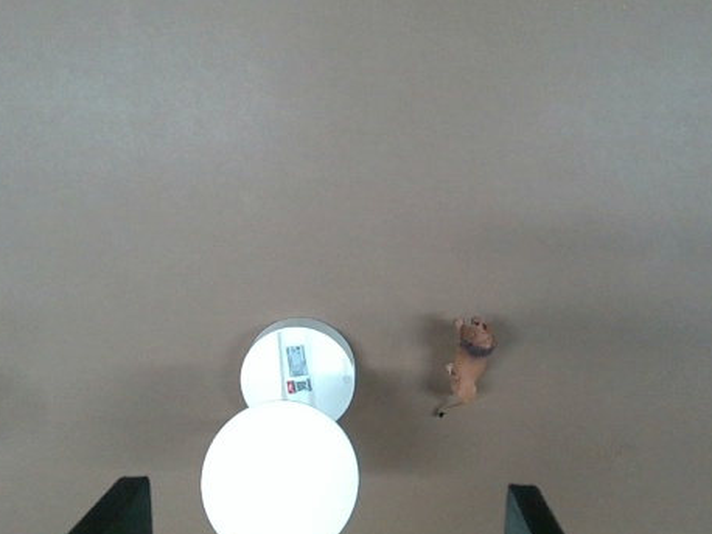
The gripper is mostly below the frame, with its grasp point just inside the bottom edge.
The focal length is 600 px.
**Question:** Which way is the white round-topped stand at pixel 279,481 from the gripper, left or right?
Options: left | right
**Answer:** left

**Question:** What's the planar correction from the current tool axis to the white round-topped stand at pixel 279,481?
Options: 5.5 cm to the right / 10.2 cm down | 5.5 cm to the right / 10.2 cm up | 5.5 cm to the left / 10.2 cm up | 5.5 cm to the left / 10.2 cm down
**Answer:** 5.5 cm to the left / 10.2 cm down

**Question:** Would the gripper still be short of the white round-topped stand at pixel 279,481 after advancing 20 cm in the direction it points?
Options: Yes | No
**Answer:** Yes

